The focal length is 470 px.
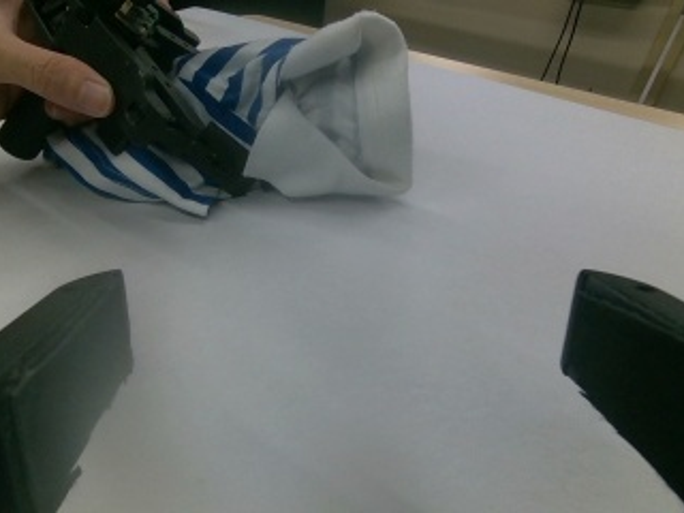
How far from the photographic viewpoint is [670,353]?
0.241 ft

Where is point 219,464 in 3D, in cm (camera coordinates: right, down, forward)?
(-3.8, 6.3, 13.8)

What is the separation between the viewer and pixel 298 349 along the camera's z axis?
176 mm

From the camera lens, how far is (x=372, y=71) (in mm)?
225

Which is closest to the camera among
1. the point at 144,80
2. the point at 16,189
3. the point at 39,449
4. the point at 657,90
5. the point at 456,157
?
the point at 39,449

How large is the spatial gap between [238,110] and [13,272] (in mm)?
133

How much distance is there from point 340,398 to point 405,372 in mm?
26

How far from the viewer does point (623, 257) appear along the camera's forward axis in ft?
0.77

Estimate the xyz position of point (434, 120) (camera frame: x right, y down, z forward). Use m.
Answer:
(0.068, -0.101, 0.351)

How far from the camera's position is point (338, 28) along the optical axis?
8.45 inches

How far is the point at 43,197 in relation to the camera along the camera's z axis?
0.24 m

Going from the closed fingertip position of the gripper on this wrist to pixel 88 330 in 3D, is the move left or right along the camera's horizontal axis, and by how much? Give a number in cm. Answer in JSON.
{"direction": "left", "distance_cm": 4.0}

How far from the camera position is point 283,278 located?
205 mm

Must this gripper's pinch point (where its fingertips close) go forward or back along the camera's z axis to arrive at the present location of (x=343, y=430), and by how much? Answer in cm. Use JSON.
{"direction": "forward", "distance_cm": 3.9}

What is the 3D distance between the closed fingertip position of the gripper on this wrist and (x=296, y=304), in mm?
84

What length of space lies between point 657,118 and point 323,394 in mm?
423

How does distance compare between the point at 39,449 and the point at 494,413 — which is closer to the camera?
the point at 39,449

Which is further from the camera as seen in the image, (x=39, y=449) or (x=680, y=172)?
(x=680, y=172)

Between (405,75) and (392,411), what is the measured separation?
0.16 m

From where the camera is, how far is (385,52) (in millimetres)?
222

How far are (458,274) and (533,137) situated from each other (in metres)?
0.17

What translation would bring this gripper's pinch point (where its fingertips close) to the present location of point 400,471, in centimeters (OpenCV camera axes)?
(1.8, 5.9, 3.0)

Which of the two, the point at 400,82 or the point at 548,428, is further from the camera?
the point at 400,82

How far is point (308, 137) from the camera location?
23.0 cm

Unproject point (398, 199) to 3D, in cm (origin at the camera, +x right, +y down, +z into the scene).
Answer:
(3.1, -3.2, 26.3)

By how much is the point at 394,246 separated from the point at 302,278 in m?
0.05

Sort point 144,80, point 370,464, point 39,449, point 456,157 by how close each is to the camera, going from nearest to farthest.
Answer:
point 39,449, point 370,464, point 144,80, point 456,157
